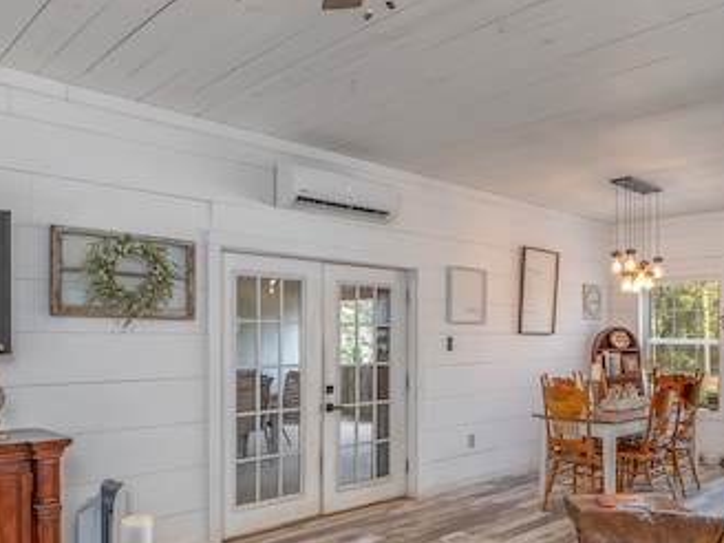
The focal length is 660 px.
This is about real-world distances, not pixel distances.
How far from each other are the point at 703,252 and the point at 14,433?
600 centimetres

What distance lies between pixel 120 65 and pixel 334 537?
294cm

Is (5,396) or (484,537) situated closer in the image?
(5,396)

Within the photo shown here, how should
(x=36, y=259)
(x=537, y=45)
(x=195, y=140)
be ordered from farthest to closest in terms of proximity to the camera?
(x=195, y=140) → (x=36, y=259) → (x=537, y=45)

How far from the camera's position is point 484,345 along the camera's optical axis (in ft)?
18.8

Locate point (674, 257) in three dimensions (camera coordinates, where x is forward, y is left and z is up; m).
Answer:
(6.58, -3.23, 0.15)

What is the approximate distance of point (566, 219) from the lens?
668 cm

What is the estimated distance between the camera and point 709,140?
413 centimetres

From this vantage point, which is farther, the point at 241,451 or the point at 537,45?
the point at 241,451

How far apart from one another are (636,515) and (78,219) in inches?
122

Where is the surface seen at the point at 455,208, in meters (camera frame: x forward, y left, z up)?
(5.63, -0.81, 0.51)

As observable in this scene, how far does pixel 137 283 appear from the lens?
12.6 feet

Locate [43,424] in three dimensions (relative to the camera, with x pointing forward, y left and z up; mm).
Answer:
(3470, 1577, -784)

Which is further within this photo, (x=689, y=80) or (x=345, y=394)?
(x=345, y=394)

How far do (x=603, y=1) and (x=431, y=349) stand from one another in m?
3.22

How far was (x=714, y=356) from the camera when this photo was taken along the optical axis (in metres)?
6.26

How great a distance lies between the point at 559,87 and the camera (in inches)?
134

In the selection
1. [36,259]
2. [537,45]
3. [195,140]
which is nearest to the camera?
[537,45]

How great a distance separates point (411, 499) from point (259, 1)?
3732 millimetres

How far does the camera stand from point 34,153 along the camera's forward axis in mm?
3591

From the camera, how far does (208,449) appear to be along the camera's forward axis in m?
4.05

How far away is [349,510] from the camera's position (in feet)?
15.7

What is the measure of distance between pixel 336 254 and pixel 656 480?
3306 millimetres
